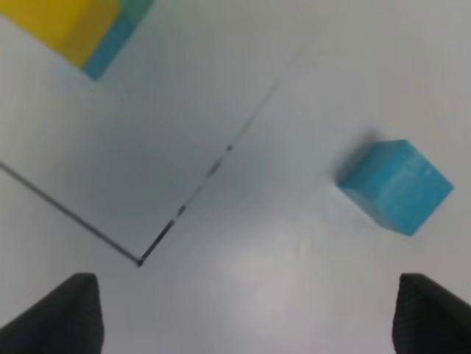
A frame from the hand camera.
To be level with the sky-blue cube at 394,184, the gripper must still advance 13.4 centimetres.
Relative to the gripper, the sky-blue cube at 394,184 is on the right.
